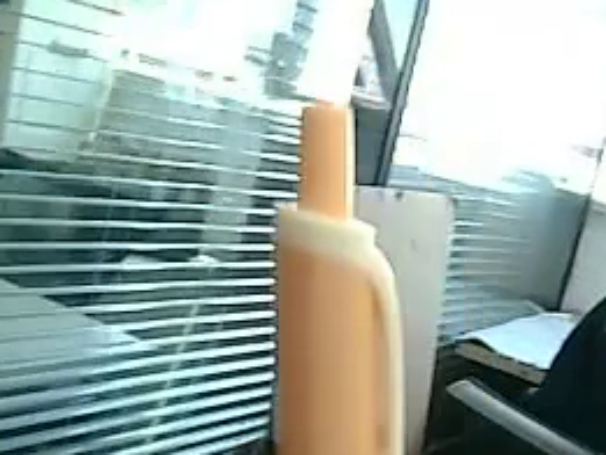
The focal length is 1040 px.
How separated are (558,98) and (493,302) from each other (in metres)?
0.353

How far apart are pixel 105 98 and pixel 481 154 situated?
0.699 meters

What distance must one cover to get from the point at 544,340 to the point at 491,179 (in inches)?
13.79

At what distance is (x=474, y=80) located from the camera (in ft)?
4.798

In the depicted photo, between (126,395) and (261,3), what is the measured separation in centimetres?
43.3

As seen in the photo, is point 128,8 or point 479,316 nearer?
point 128,8

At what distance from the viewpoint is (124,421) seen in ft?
3.613

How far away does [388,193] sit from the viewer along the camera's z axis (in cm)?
131.4

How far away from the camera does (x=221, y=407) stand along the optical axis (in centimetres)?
122.6

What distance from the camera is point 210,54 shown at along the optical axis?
1078mm

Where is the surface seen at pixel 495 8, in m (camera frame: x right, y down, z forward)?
(0.268, -0.304, 1.469)

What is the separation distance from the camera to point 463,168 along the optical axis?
58.69 inches

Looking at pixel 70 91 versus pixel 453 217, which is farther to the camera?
pixel 453 217

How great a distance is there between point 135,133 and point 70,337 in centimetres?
20.6

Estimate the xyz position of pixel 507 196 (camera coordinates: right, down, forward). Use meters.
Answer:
(0.321, -0.050, 1.633)

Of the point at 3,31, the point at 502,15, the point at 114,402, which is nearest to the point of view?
the point at 3,31

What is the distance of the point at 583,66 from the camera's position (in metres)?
1.766

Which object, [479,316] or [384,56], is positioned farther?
[479,316]

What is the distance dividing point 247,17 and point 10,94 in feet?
0.971

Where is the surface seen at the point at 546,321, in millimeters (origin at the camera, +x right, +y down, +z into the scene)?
(447, 171, 1887)

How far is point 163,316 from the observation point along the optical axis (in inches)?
44.01

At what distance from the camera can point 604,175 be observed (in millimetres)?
2041

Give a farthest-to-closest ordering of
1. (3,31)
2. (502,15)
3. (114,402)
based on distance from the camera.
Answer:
(502,15) > (114,402) > (3,31)
